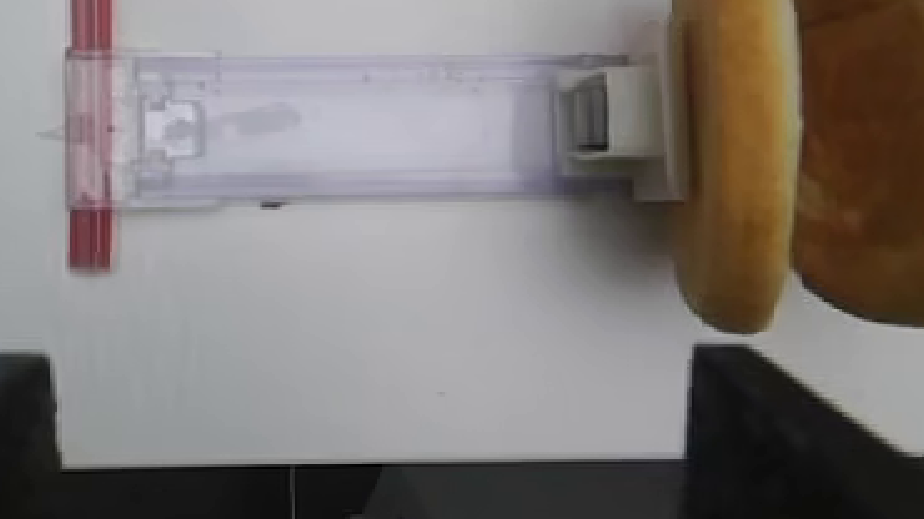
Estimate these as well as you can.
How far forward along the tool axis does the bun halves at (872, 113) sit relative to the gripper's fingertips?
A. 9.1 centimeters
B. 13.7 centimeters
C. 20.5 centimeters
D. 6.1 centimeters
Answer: B
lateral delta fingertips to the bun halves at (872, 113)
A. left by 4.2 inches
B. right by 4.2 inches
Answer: B
